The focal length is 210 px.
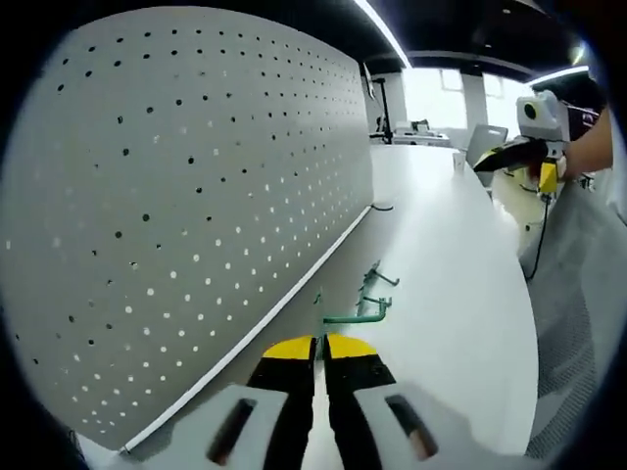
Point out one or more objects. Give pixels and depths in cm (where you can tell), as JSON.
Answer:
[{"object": "white table", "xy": [451, 294], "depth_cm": 23.3}, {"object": "small green hook", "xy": [318, 299]}, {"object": "white pegboard", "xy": [176, 196], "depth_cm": 13.3}]

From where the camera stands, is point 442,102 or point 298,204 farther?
point 442,102

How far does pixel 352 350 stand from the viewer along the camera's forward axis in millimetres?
83

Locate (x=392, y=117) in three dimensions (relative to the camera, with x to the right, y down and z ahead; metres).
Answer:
(1.951, -3.126, 4.375)

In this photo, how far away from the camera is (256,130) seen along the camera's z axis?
0.608 feet

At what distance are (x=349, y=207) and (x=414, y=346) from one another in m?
0.287

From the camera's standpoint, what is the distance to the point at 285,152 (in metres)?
0.228

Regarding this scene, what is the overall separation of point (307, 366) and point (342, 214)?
331 mm

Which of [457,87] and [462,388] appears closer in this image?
[462,388]

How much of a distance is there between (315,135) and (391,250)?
225mm

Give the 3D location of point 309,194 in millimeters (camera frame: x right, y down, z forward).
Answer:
(-10, -62, 282)

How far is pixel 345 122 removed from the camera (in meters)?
0.338

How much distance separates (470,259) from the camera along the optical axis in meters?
0.278

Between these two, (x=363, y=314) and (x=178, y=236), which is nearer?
(x=178, y=236)

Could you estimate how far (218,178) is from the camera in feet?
0.537

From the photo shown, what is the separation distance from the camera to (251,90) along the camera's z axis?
0.164 m

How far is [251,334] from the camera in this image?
22.6 centimetres

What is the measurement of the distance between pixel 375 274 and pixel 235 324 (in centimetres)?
19.9
